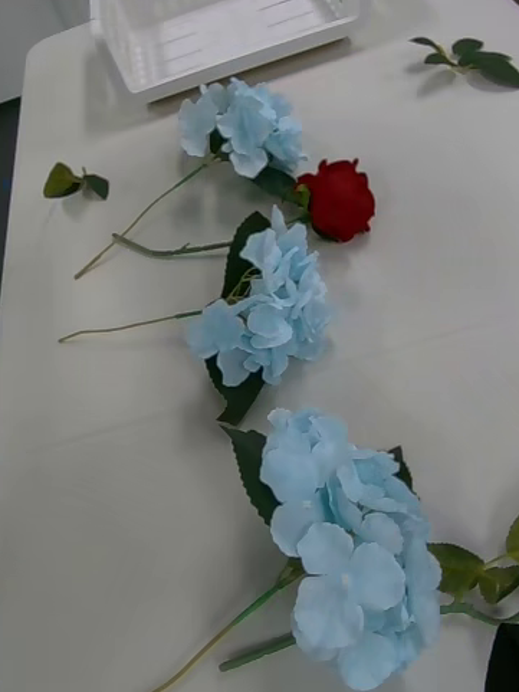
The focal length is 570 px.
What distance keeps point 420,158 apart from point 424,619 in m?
0.484

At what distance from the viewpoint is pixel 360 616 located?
1.004 feet

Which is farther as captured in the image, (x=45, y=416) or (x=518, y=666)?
(x=45, y=416)

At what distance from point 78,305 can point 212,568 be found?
1.089 ft

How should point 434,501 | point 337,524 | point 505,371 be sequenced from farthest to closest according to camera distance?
point 505,371
point 434,501
point 337,524

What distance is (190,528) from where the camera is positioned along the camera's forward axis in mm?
443

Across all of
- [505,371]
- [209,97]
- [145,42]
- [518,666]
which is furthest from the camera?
[145,42]

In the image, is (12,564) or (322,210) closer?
(12,564)

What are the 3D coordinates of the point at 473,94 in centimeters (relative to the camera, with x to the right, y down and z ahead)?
(25.0, -29.5, 68.3)

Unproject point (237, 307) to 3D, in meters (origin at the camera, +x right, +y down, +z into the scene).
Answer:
(-0.017, -0.030, 0.445)

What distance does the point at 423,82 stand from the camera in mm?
717

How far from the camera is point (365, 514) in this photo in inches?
12.90

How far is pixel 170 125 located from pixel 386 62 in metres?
0.297

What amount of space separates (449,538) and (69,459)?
12.80 inches

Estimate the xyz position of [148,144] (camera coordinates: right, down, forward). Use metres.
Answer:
(-0.151, -0.273, 0.766)

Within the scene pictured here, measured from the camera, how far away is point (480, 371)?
473 millimetres

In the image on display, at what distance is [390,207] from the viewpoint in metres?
0.604

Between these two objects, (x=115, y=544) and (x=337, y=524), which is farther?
(x=115, y=544)

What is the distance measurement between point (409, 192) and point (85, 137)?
1.564ft

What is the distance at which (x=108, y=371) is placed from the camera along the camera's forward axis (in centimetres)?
55.2

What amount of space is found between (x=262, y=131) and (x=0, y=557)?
18.53 inches

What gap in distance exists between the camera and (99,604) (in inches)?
16.62

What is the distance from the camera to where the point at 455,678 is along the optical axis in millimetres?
355
